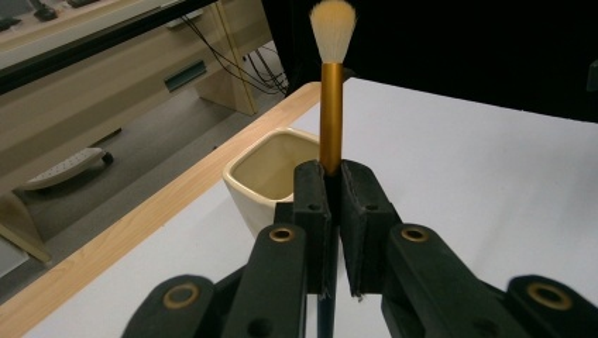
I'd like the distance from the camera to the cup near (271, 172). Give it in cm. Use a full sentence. The cup near (271, 172) sits 30 centimeters from the camera.
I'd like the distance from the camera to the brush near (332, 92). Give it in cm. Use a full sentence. The brush near (332, 92) sits 10 centimeters from the camera.
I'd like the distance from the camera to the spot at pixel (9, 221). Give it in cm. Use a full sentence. The spot at pixel (9, 221) sits 118 centimeters from the camera.
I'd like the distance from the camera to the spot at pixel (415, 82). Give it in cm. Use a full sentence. The spot at pixel (415, 82) sits 130 centimeters from the camera.
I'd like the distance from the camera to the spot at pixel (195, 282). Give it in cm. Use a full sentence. The spot at pixel (195, 282) sits 6 centimeters from the camera.
